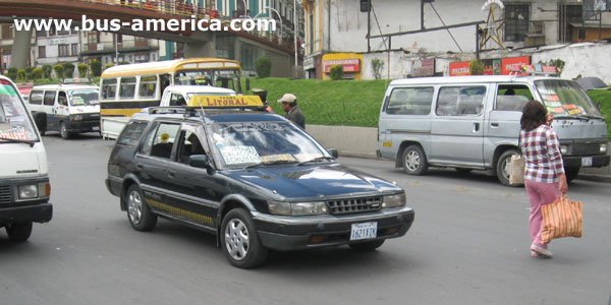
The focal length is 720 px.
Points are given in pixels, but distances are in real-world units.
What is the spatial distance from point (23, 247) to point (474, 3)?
112ft

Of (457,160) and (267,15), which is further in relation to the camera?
(267,15)

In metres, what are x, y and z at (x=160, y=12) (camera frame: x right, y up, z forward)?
(-10.38, 10.02, 51.81)

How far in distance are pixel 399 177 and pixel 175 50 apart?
6097cm

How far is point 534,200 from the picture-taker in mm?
7625

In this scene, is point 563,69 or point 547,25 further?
point 547,25

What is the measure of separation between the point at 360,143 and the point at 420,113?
599cm

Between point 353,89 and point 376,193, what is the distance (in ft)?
74.6

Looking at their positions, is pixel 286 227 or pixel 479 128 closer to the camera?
pixel 286 227

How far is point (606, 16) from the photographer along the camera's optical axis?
37.2m

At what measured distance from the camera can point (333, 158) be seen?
8.17 meters

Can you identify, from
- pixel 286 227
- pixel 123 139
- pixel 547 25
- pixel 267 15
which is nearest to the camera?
pixel 286 227

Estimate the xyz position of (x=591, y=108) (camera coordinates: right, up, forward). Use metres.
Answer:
(5.32, 0.83, 13.49)

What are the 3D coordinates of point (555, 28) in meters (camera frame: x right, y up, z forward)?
(12.40, 6.14, 35.91)

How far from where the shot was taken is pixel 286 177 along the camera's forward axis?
7023 millimetres

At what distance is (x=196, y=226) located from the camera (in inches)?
308

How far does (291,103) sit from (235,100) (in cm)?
412

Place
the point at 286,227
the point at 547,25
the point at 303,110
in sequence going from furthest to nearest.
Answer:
the point at 547,25 > the point at 303,110 > the point at 286,227

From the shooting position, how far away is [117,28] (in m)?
51.3

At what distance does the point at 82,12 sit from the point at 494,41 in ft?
89.0

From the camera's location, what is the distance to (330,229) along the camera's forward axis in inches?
258

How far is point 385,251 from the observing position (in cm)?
787

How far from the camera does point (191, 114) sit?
27.6 feet
